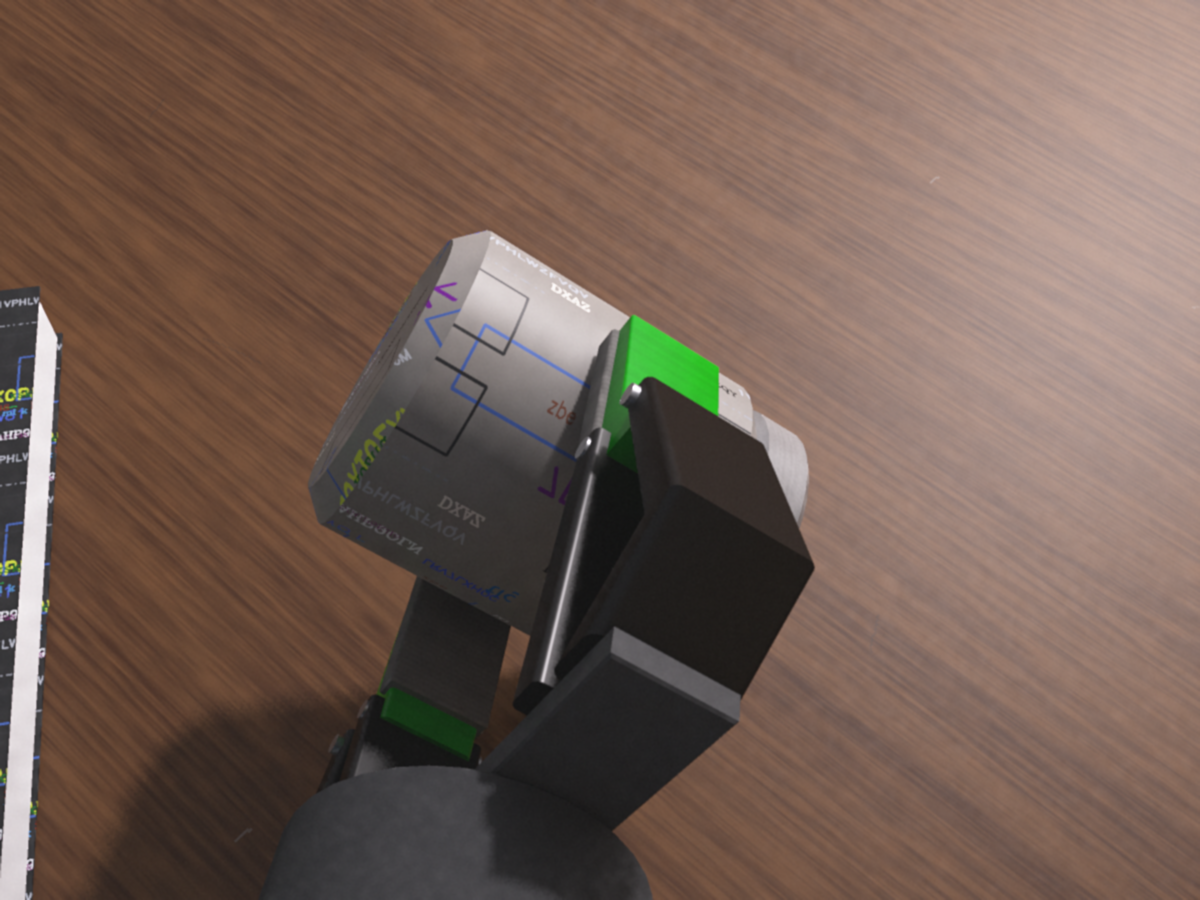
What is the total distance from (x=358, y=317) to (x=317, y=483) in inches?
6.36

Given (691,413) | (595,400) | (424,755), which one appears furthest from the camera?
(424,755)

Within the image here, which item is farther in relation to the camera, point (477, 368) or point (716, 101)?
point (716, 101)

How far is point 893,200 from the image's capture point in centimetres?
47.3

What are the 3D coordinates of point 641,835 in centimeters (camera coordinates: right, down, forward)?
(1.1, 10.0, 33.9)

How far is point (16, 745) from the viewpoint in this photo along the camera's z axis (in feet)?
1.096

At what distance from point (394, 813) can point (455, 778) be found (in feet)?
0.034

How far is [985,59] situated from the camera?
52.0cm

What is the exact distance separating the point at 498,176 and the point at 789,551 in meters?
0.310

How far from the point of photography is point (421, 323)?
0.268m

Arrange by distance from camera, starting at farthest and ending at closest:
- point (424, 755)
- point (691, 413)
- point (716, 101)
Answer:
point (716, 101)
point (424, 755)
point (691, 413)

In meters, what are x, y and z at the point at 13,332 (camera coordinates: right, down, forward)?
(-0.178, -0.036, 0.398)

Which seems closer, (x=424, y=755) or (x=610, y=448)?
(x=610, y=448)

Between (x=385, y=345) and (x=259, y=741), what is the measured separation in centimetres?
11.8

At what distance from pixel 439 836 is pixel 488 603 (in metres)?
0.105

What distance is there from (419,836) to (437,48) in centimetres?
39.1

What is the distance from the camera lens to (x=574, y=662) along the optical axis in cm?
19.3

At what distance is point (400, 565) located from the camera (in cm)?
29.5

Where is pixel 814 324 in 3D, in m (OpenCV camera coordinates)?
(0.072, -0.042, 0.439)

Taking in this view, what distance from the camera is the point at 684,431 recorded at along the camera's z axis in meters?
0.214

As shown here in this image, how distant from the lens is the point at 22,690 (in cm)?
34.5

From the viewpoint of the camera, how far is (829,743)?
35.5 centimetres
